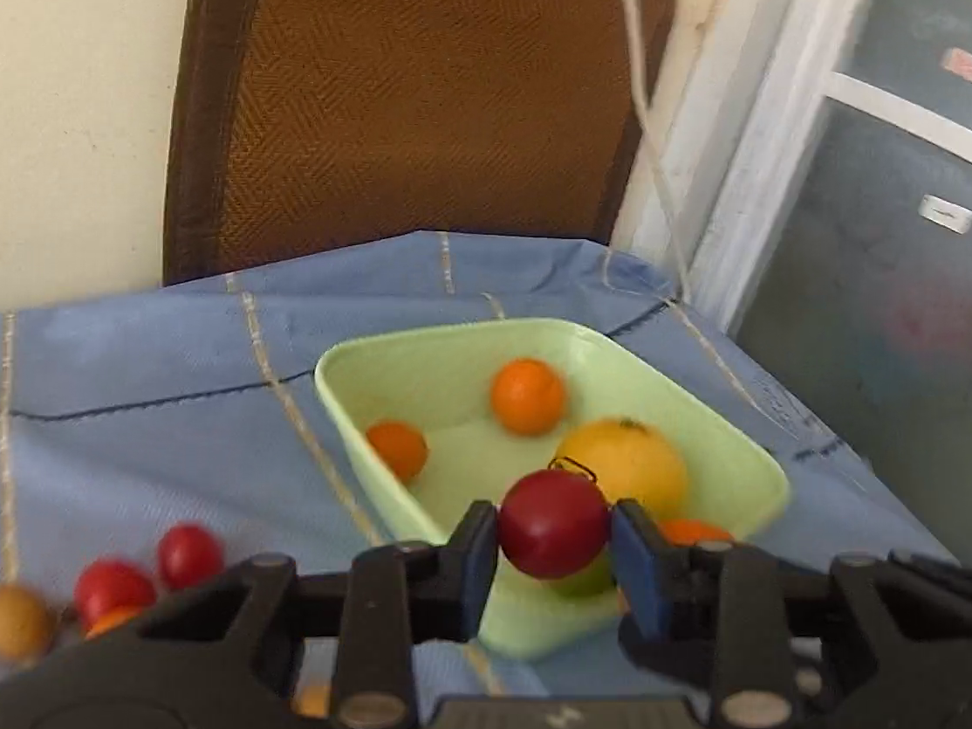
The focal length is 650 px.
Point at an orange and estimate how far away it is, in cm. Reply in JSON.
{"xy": [530, 392], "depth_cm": 33.4}
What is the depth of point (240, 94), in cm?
31.5
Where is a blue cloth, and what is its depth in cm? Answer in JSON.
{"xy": [147, 420], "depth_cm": 27.4}
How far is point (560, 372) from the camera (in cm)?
37.0
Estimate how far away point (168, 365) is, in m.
0.314
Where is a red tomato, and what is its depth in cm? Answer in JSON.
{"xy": [190, 554], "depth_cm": 19.5}
